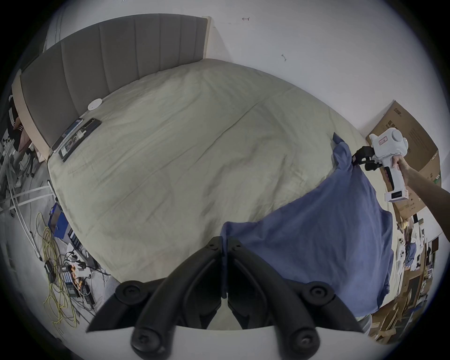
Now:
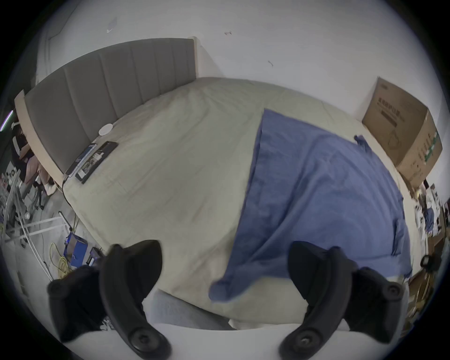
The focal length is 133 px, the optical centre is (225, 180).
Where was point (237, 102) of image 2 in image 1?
[234, 91]
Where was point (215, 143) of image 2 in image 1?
[192, 135]
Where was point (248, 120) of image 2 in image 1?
[238, 113]
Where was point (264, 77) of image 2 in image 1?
[274, 70]
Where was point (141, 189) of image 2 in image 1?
[109, 177]
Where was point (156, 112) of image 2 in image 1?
[146, 91]
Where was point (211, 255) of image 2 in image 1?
[159, 258]
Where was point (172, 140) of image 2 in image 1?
[151, 125]
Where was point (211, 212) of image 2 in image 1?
[166, 215]
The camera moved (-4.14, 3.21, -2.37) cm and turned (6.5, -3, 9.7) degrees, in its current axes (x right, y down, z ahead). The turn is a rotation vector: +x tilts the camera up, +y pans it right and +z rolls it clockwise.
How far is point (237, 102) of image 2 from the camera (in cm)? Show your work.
Same point in image 1: (234, 91)
Lens distortion: too large to triangulate
Depth by eye ≈ 44.2 cm
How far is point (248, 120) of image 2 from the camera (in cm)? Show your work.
Same point in image 1: (238, 113)
Lens distortion: too large to triangulate
Depth by eye ≈ 35.5 cm
